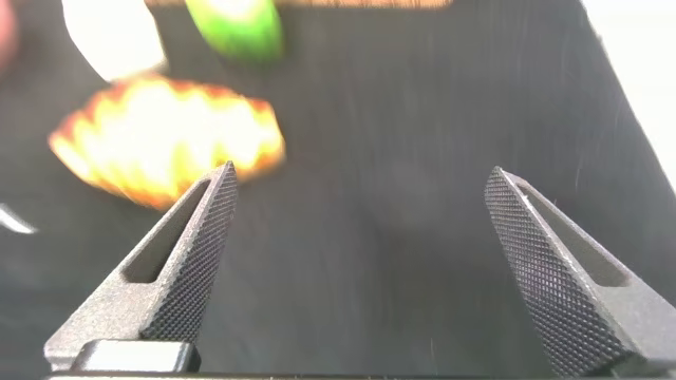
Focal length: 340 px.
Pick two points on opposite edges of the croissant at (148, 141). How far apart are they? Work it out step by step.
Physical span ~ 15.1 cm
Edge pixels: (70, 170), (262, 100)
Span in the image = sqrt((262 - 70)**2 + (170 - 100)**2) = 204 px
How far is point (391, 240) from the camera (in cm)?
24.0
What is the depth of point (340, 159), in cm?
27.2
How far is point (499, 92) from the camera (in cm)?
30.6
